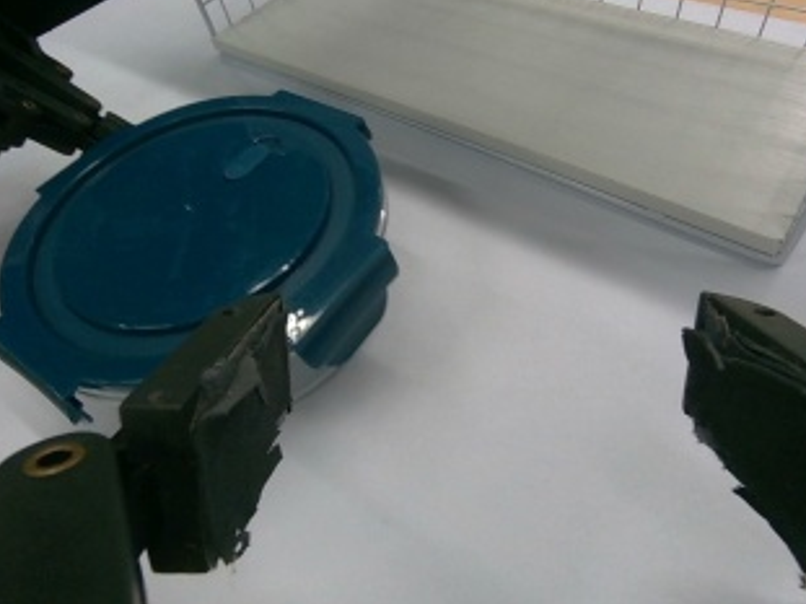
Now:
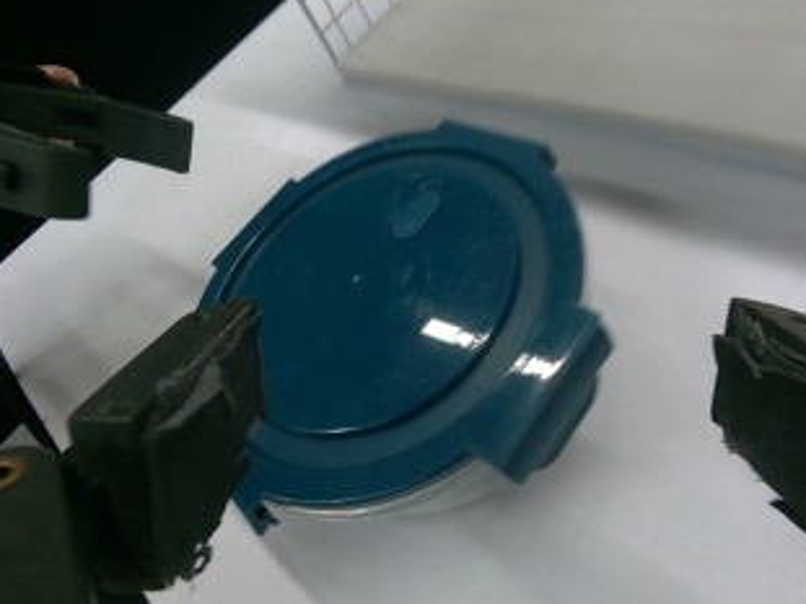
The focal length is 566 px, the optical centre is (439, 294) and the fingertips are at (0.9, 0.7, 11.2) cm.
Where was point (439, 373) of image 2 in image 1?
[250, 281]
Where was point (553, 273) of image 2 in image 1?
[356, 213]
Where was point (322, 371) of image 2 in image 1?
[144, 278]
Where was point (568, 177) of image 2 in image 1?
[386, 157]
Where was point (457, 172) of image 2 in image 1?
[286, 132]
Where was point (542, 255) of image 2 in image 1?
[349, 201]
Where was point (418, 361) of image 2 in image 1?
[235, 271]
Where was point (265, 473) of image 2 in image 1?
[76, 361]
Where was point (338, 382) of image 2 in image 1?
[158, 286]
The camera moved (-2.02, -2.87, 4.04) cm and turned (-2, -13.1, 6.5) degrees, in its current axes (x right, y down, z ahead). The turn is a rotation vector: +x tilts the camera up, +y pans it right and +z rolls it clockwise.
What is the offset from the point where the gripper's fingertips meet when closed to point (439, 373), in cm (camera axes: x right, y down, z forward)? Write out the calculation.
Same point in image 1: (250, 281)
Lens distortion: small
With the camera's turn undone = (250, 281) rotated by (2, 13.1, -6.5) degrees = (384, 276)
Disparity in y = 276 - 373 = -97 px
Pixels from centre = 276 - 294 = -18 px
Depth = (focal length * move down - pixels from centre * move ahead) / disparity = (566 * (-2.87) - (-18) * 4.04) / (-97) = (-1624.42 - (-72.72)) / (-97) = -1551.7 / (-97) = 16.0 cm
Right of the camera = (x - centre x) * depth / focal length = (439 - 439) * 16.0 / 566 = 0.0 cm
Down from the camera = (y - centre y) * depth / focal length = (373 - 294) * 16.0 / 566 = 2.2 cm
From the fingertips = (right, down, depth) - fingertips = (0.0, 2.2, 16.0) - (0.9, 0.7, 11.2) = (-0.9, 1.5, 4.8) cm
Between the fingers? no
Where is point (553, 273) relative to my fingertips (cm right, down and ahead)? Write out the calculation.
Same point in image 1: (356, 213)
Lens distortion: small
With the camera's turn undone = (356, 213) rotated by (2, 13.1, -6.5) degrees = (476, 196)
Disparity in x = 476 - 553 = -77 px
Pixels from centre = 476 - 439 = 37 px
Depth = (focal length * move right - pixels from centre * move ahead) / disparity = (566 * (-2.02) - 37 * 4.04) / (-77) = (-1143.32 - 149.48) / (-77) = -1292.8 / (-77) = 16.8 cm
Right of the camera = (x - centre x) * depth / focal length = (553 - 439) * 16.8 / 566 = 3.4 cm
Down from the camera = (y - centre y) * depth / focal length = (273 - 294) * 16.8 / 566 = -0.6 cm
From the fingertips = (right, down, depth) - fingertips = (3.4, -0.6, 16.8) - (0.9, 0.7, 11.2) = (2.5, -1.3, 5.6) cm
Between the fingers? no
